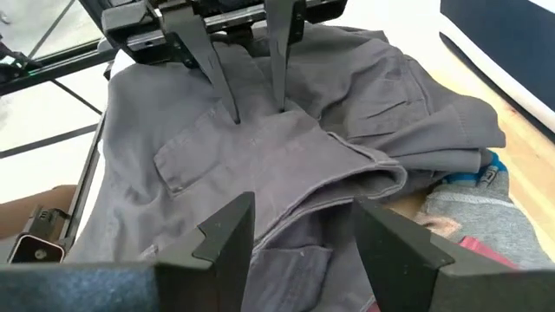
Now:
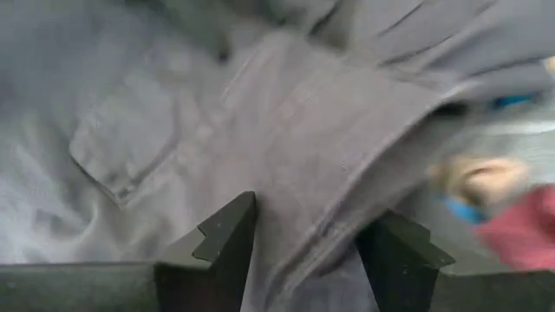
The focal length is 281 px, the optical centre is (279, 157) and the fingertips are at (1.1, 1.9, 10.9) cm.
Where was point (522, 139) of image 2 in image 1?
[464, 206]
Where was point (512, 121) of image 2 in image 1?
[458, 193]
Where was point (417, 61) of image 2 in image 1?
[376, 140]
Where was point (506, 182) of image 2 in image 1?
[451, 233]
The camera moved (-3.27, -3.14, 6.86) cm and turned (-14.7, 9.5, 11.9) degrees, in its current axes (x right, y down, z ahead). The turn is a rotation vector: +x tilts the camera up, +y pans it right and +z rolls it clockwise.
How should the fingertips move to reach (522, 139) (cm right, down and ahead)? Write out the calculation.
In image 1: (464, 206)
Lens distortion: small
With the camera's turn undone = (464, 206) rotated by (14.7, -9.5, -11.9) degrees = (402, 101)
Disparity in x = 402 - 522 = -120 px
Pixels from centre = 402 - 279 = 123 px
Depth = (focal length * move right - pixels from centre * move ahead) / disparity = (281 * (-3.27) - 123 * 6.86) / (-120) = (-918.87 - 843.78) / (-120) = -1762.65 / (-120) = 14.7 cm
Right of the camera: about 12.9 cm
Down from the camera: about -0.9 cm
Offset = (right, down, depth) - fingertips = (12.9, -0.9, 14.7) - (1.1, 1.9, 10.9) = (11.8, -2.8, 3.8) cm
If I closed now, would that point be between the fingertips? no
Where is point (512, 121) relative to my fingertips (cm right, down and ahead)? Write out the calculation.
In image 1: (458, 193)
Lens distortion: small
With the camera's turn undone = (458, 193) rotated by (14.7, -9.5, -11.9) degrees = (397, 90)
Disparity in x = 397 - 512 = -115 px
Pixels from centre = 397 - 279 = 118 px
Depth = (focal length * move right - pixels from centre * move ahead) / disparity = (281 * (-3.27) - 118 * 6.86) / (-115) = (-918.87 - 809.48) / (-115) = -1728.35 / (-115) = 15.0 cm
Right of the camera: about 12.6 cm
Down from the camera: about -1.9 cm
Offset = (right, down, depth) - fingertips = (12.6, -1.9, 15.0) - (1.1, 1.9, 10.9) = (11.5, -3.8, 4.1) cm
If I closed now, would that point be between the fingertips? no
